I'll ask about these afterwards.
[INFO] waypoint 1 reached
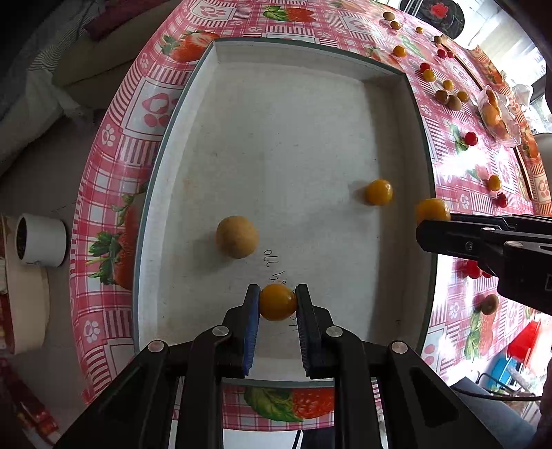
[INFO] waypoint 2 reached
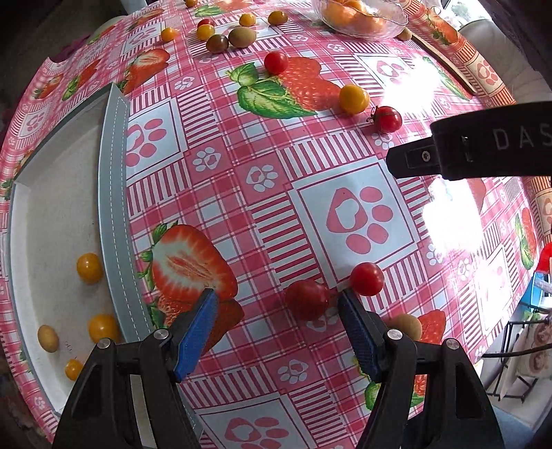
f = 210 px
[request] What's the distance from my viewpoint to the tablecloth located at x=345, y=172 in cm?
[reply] approx. 13.4 centimeters
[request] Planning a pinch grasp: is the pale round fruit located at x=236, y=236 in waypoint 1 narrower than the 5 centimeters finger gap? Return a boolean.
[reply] true
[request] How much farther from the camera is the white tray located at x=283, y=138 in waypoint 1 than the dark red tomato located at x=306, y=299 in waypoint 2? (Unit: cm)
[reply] 5.8 centimeters
